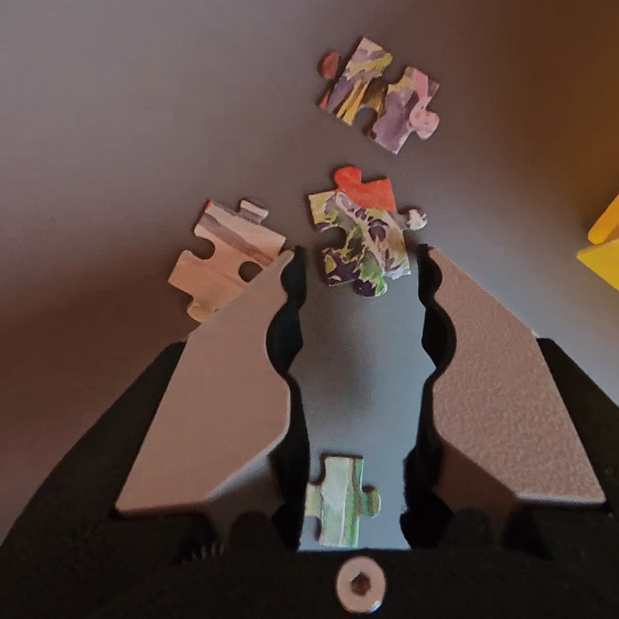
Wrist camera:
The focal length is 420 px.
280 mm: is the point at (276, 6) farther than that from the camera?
No

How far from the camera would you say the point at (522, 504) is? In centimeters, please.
6.0 cm

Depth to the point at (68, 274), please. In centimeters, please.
16.6 cm

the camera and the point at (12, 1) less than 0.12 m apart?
No

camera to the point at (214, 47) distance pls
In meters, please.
0.158 m

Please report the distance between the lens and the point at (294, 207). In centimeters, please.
15.6 cm

